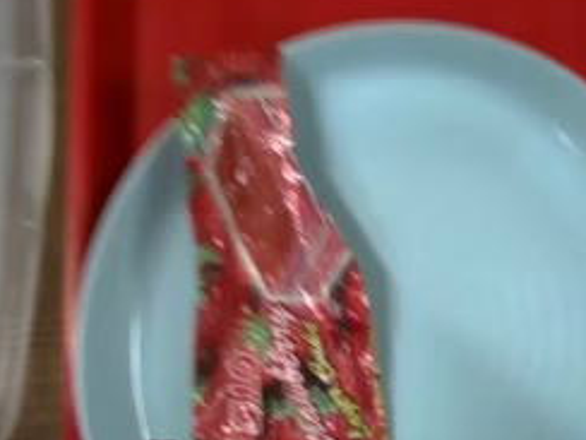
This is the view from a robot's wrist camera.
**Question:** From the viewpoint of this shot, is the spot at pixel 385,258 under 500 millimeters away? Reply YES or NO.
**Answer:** YES

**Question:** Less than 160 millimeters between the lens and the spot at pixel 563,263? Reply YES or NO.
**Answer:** NO

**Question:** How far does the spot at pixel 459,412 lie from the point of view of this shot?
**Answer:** The spot at pixel 459,412 has a depth from the camera of 235 millimeters.

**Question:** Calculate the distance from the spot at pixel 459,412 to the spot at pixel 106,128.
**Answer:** The spot at pixel 459,412 and the spot at pixel 106,128 are 132 millimeters apart.

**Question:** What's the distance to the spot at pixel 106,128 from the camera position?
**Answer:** Along the camera's viewing axis, the spot at pixel 106,128 is 228 millimeters out.

